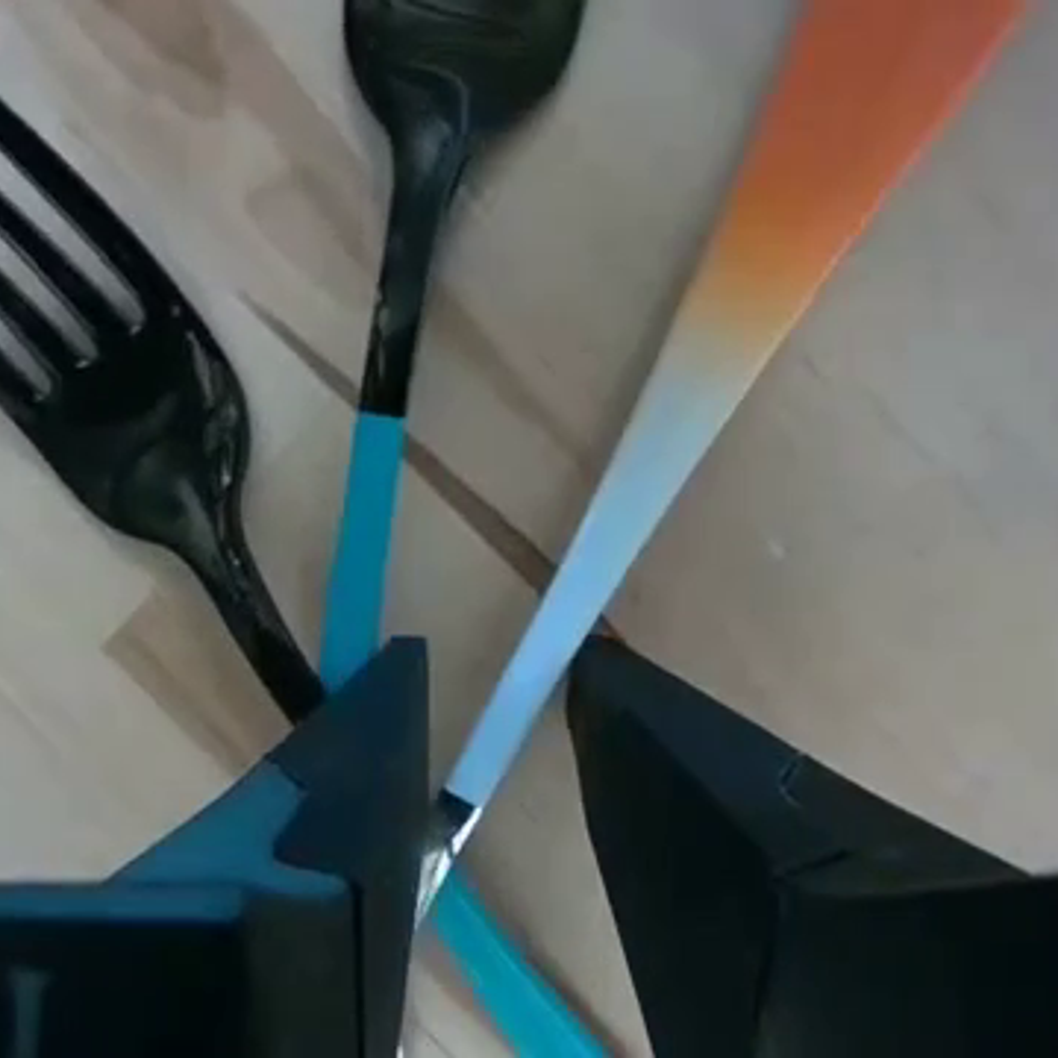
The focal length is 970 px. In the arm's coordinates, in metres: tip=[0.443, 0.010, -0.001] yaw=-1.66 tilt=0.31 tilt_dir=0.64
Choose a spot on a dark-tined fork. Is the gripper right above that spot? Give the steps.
Dark-tined fork: pixel (1, 280)
Going straight down, the gripper lands at: (526, 689)
Error right in the image: about -0.061 m
Error up in the image: about 0.046 m
Image right, in the arm's axes = (cos(yaw), sin(yaw)) = (cos(-1.66), sin(-1.66)) = (-0.089, -0.996)
Image up, in the arm's axes = (-sin(yaw), cos(yaw)) = (0.996, -0.089)
Move = error right * image right + error up * image up = -0.061 * (-0.089, -0.996) + 0.046 * (0.996, -0.089) = (0.051, 0.057) m
Target = tip + move = (0.443, 0.010) + (0.051, 0.057) = (0.494, 0.067) m
Length of the move = sqrt(0.051^2 + 0.057^2) = 0.076 m
Lined up (within 0.02 m)? 0.076 >= 0.02, so no
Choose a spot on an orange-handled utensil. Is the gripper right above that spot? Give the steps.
Orange-handled utensil: pixel (836, 133)
Going straight down, the gripper lands at: (526, 689)
Error right in the image: about 0.031 m
Error up in the image: about 0.060 m
Image right, in the arm's axes = (cos(yaw), sin(yaw)) = (cos(-1.66), sin(-1.66)) = (-0.089, -0.996)
Image up, in the arm's axes = (-sin(yaw), cos(yaw)) = (0.996, -0.089)
Move = error right * image right + error up * image up = 0.031 * (-0.089, -0.996) + 0.060 * (0.996, -0.089) = (0.057, -0.036) m
Target = tip + move = (0.443, 0.010) + (0.057, -0.036) = (0.500, -0.026) m
Length of the move = sqrt(0.057^2 + (-0.036)^2) = 0.067 m
Lined up (within 0.02 m)? 0.067 >= 0.02, so no
